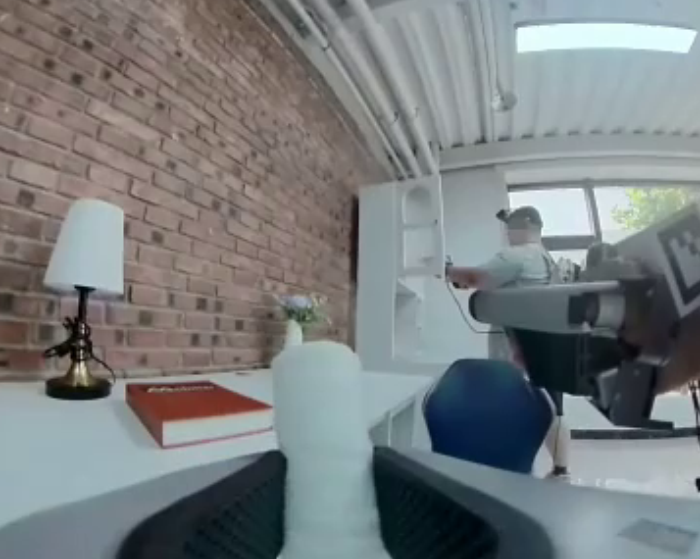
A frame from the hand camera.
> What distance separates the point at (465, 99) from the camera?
2.35 metres.
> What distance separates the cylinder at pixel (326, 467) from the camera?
0.09 metres.
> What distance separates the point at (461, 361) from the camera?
1.11 metres.
